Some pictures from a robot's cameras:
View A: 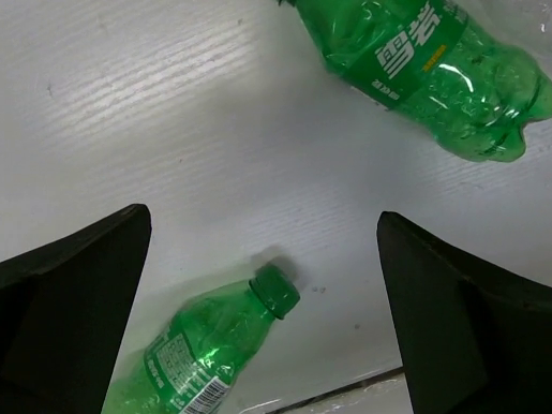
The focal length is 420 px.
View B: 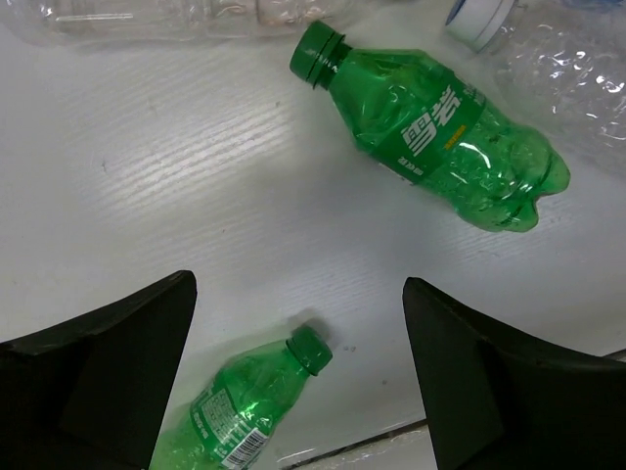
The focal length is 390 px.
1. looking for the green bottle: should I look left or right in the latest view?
right
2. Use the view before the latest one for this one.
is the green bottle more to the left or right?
right
